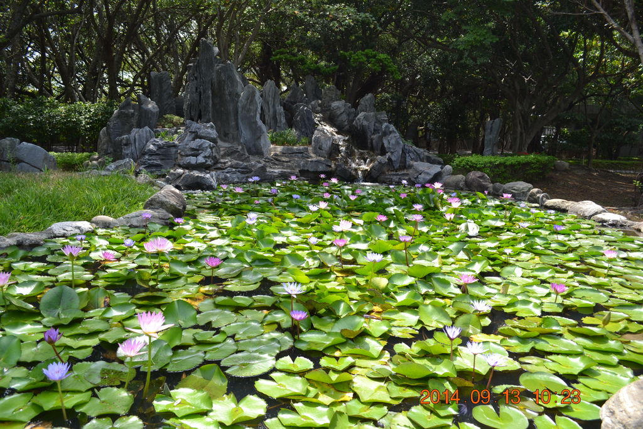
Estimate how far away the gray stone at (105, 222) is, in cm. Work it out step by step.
Opposite edges: (90, 220), (117, 223)
Actual size ~ 30.0 cm
Apparent size = sqrt((117 - 90)**2 + (223 - 220)**2) = 27 px
Focal length ~ 400 px
Distance = focal length * actual size / apparent size = 400 * 30.0 / 27 = 444.4 cm
